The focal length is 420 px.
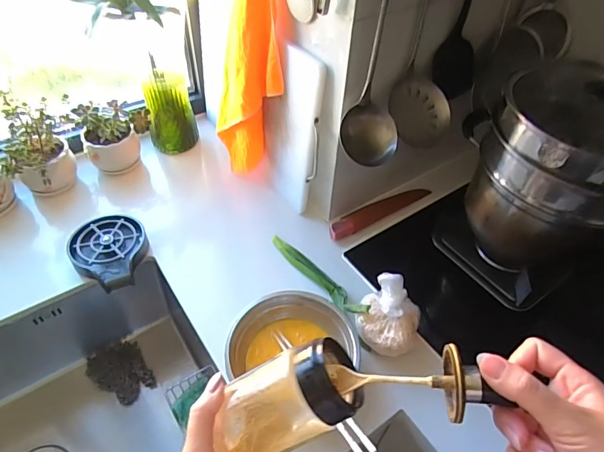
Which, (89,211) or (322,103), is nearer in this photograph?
(322,103)

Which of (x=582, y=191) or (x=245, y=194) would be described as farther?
(x=245, y=194)

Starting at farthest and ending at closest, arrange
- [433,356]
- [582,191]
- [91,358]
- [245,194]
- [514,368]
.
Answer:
1. [245,194]
2. [91,358]
3. [433,356]
4. [582,191]
5. [514,368]

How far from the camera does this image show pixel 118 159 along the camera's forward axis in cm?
86.6

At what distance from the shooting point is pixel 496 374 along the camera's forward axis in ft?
0.882

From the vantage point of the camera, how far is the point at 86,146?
824 millimetres

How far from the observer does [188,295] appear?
114.6cm

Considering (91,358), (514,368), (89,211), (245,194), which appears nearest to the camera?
(514,368)

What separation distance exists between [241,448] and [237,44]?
1.898 ft

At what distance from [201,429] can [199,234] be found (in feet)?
2.714

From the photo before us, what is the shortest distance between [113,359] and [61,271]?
290 mm

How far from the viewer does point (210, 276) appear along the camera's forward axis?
3.763 feet

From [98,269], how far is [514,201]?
661mm

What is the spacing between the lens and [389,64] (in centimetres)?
59.5

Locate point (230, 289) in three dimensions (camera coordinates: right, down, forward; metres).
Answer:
(-0.199, 0.175, 1.164)

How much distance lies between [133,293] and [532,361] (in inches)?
36.56

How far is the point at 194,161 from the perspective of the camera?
976mm

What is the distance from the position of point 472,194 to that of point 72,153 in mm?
748

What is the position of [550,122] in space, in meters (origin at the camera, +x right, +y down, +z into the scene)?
(0.367, -0.152, 0.620)

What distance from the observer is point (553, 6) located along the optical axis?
702 millimetres

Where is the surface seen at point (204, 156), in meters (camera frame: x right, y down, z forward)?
(-0.241, -0.172, 1.040)

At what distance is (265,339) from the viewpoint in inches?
24.20
